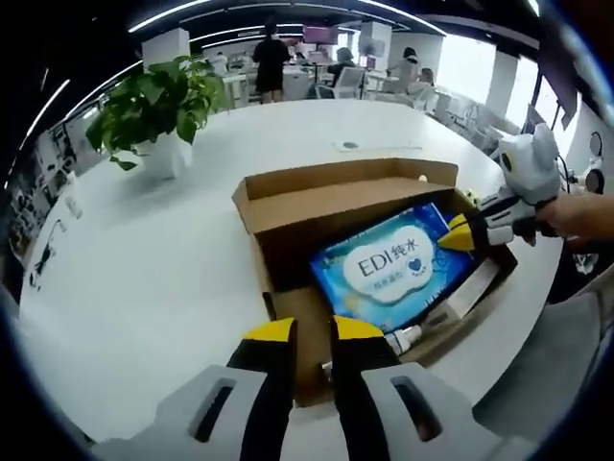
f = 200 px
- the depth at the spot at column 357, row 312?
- around 7.3 inches
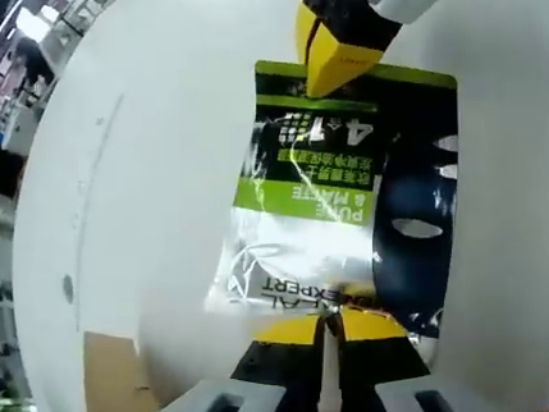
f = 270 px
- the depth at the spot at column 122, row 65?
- around 12.1 inches
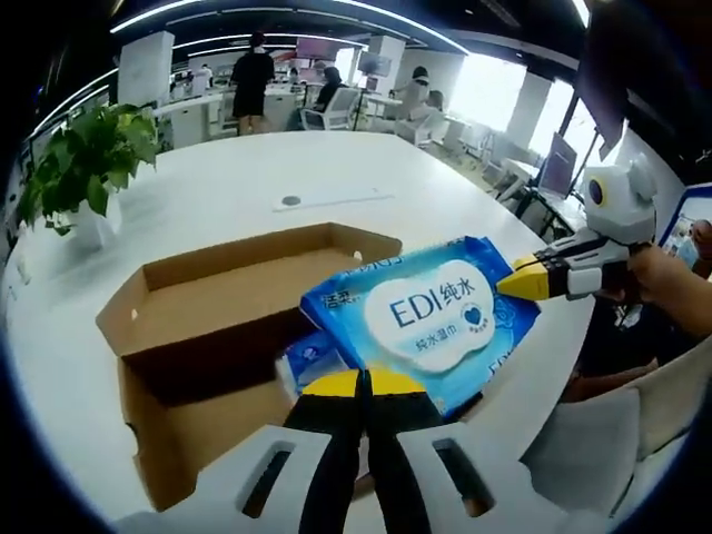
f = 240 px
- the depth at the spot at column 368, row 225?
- around 17.9 inches
